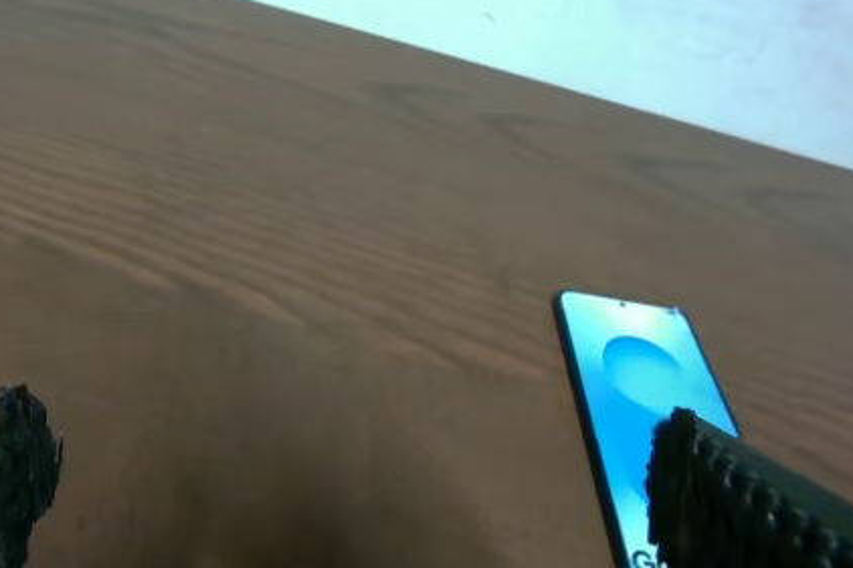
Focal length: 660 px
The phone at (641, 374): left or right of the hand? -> Right
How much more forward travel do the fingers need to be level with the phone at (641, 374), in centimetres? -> 17.9 centimetres
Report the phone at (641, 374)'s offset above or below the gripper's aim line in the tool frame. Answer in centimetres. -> Down by 13.2 centimetres
